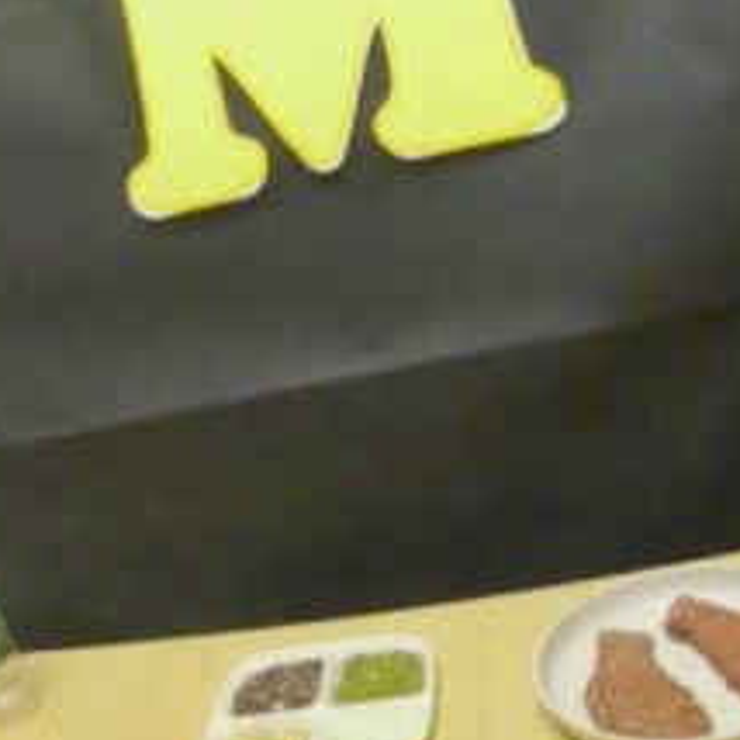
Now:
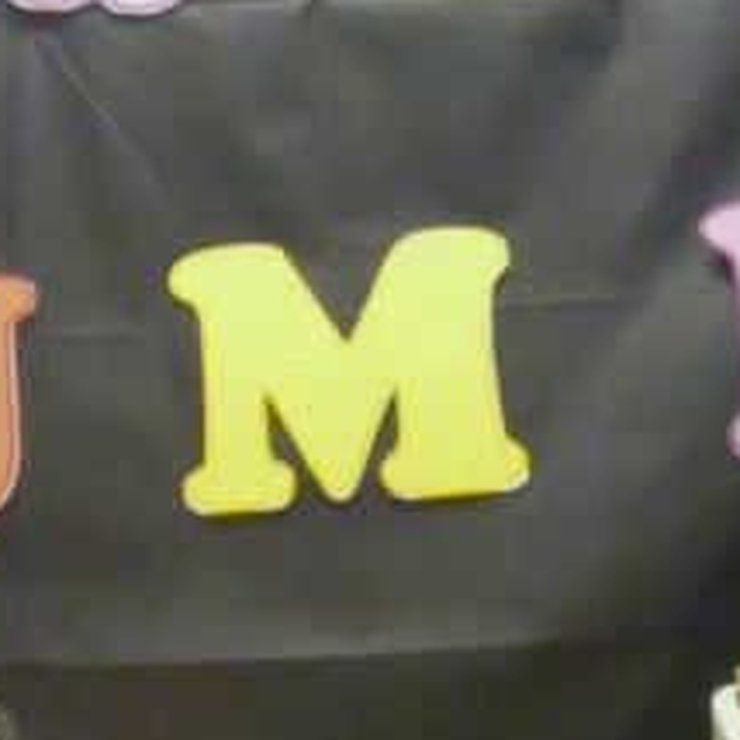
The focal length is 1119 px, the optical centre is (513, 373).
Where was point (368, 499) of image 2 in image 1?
[363, 166]
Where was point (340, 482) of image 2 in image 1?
[324, 150]
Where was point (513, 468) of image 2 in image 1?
[545, 103]
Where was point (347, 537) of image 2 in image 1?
[342, 222]
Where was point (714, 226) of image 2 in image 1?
out of view
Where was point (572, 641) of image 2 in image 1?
[646, 322]
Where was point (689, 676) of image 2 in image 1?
out of view
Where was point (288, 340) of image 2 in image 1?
out of view
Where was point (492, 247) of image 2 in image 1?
out of view
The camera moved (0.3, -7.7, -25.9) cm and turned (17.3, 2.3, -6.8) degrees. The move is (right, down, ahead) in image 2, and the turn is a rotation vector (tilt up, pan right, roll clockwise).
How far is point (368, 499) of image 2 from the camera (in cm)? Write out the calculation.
Same point in image 1: (363, 166)
Lens distortion: too large to triangulate
Depth by eye ≈ 113.9 cm
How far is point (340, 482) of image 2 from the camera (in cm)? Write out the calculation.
Same point in image 1: (324, 150)
Lens distortion: too large to triangulate
Depth by eye ≈ 113.9 cm
